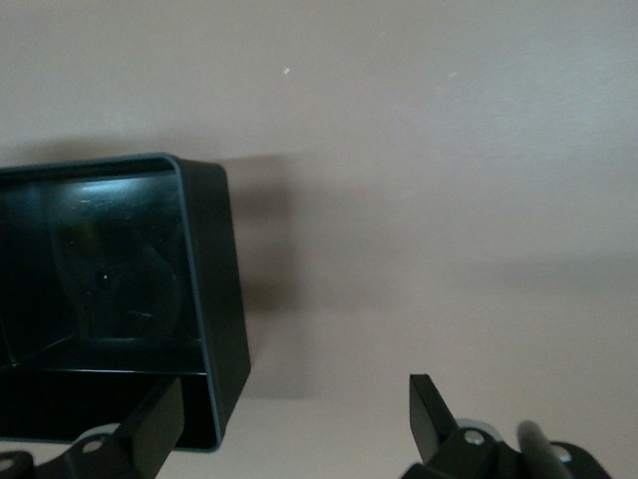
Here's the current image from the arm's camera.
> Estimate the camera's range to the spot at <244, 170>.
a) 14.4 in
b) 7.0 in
a
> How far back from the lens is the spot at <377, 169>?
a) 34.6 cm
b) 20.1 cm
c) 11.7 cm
a
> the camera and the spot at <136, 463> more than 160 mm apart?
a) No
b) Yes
a
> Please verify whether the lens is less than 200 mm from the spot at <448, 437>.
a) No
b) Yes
b
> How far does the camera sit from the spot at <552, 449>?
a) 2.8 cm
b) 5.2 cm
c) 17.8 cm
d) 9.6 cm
d
